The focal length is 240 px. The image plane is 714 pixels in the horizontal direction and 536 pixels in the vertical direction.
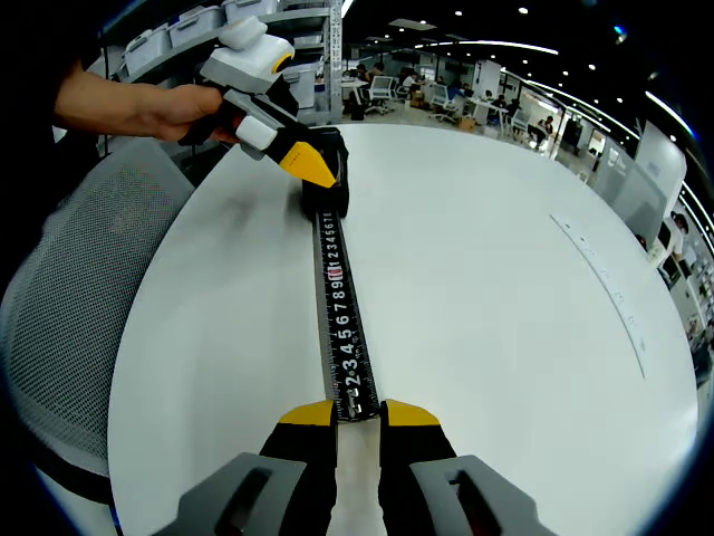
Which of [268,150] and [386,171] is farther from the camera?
[386,171]

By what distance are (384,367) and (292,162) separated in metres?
0.179

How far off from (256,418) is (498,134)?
190.93 inches

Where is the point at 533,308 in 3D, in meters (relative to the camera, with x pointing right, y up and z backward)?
(0.161, -0.022, -0.174)

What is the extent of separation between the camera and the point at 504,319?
0.167m

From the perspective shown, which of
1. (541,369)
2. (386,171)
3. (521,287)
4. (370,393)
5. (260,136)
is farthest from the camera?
(386,171)

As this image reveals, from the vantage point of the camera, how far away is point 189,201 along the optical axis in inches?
11.14

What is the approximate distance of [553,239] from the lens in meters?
0.245

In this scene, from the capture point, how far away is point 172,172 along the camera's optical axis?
0.878 ft

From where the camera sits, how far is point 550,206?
312 mm

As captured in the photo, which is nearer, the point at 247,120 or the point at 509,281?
the point at 247,120

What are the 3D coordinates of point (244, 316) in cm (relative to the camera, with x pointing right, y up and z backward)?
(-8.7, -2.4, -16.4)

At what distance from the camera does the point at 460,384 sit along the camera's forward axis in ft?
0.447

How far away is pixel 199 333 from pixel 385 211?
217 millimetres

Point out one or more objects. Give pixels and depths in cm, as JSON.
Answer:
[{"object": "blade", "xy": [339, 303], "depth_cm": 15.8}]

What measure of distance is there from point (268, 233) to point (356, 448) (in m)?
0.205

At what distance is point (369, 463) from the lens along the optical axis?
0.346 ft

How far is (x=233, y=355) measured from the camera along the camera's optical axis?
144mm
